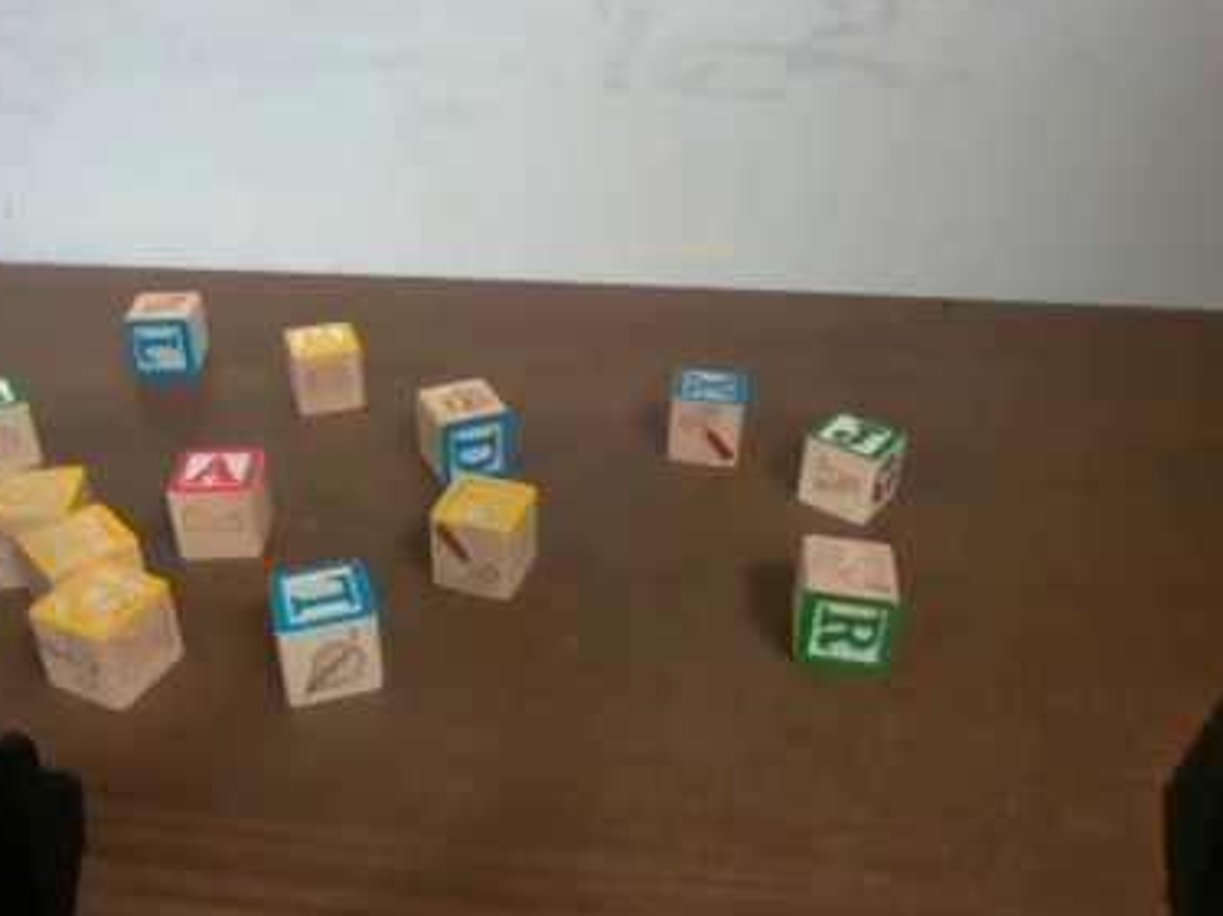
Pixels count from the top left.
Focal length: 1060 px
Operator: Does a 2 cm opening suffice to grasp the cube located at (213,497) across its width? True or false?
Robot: False
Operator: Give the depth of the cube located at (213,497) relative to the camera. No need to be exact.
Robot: About 38 cm
